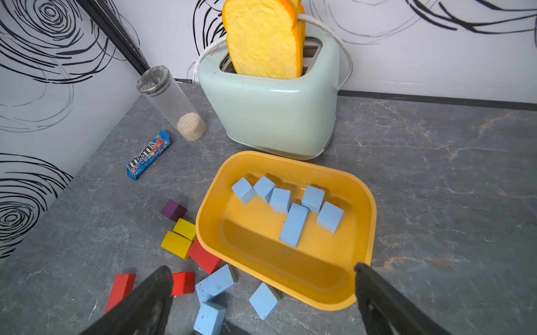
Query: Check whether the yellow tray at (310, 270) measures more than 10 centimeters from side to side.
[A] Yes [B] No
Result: A
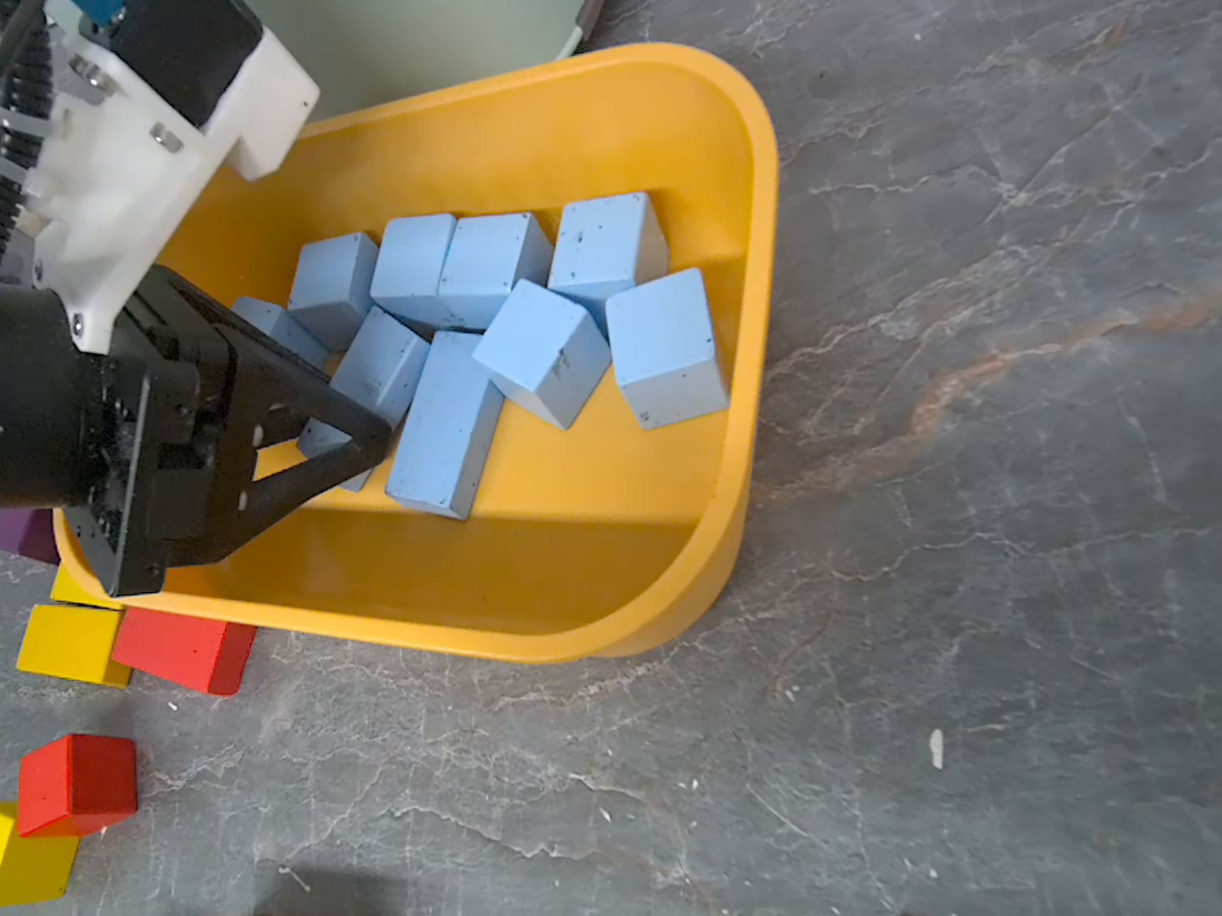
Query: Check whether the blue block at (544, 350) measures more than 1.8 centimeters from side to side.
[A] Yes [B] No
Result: A
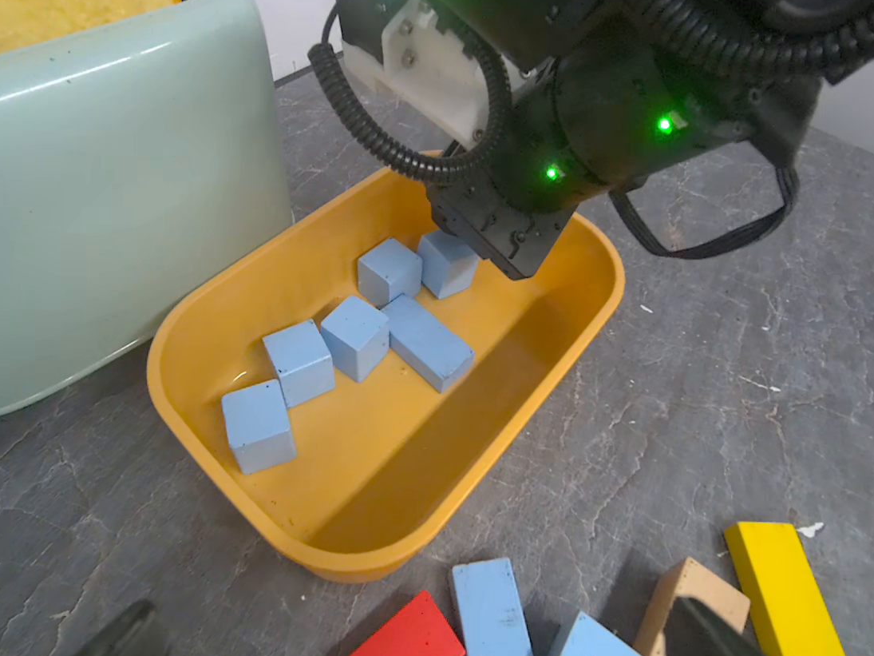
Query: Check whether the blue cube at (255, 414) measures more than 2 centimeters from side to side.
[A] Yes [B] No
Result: A
